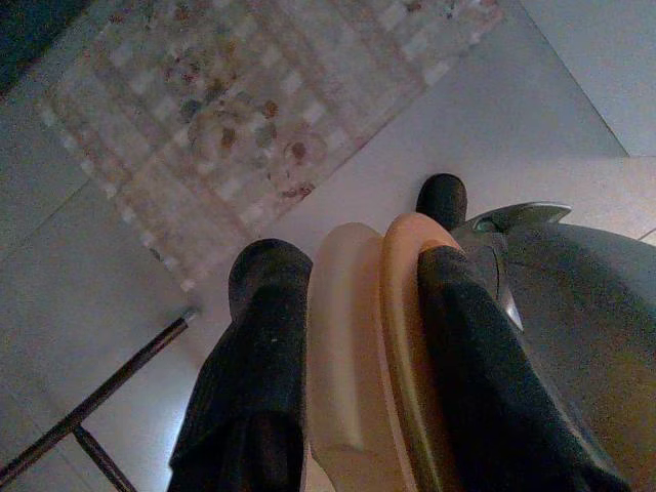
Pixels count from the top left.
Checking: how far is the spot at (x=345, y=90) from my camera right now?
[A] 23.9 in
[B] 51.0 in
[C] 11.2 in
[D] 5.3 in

[A]

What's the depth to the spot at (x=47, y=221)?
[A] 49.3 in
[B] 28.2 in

[B]

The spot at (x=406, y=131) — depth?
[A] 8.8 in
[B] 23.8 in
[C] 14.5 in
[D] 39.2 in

[B]

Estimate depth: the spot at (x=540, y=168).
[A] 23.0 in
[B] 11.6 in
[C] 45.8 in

[A]

